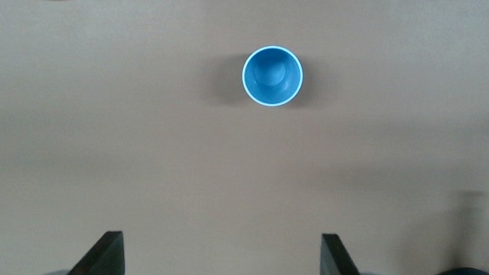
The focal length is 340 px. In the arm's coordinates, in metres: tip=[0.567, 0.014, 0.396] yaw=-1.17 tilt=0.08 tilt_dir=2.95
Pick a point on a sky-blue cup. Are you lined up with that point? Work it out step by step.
Sky-blue cup: at (273, 72)
Going straight down, the gripper lands at: (249, 111)
Gap right in the picture ≈ 0.040 m
Gap up in the picture ≈ 0.063 m
Picture right, in the arm's axes = (cos(yaw), sin(yaw)) = (cos(-1.17), sin(-1.17)) = (0.390, -0.921)
Picture up, in the arm's axes = (-sin(yaw), cos(yaw)) = (0.921, 0.390)
Move = gap right × picture right + gap up × picture up = 0.040 × (0.390, -0.921) + 0.063 × (0.921, 0.390) = (0.074, -0.012) m
Goal = tip + move = (0.567, 0.014) + (0.074, -0.012) = (0.641, 0.002) m
Distance to move = √(0.074² + (-0.012)²) = 0.075 m
Lined up (within 0.02 m)? 0.075 ≥ 0.02, so no
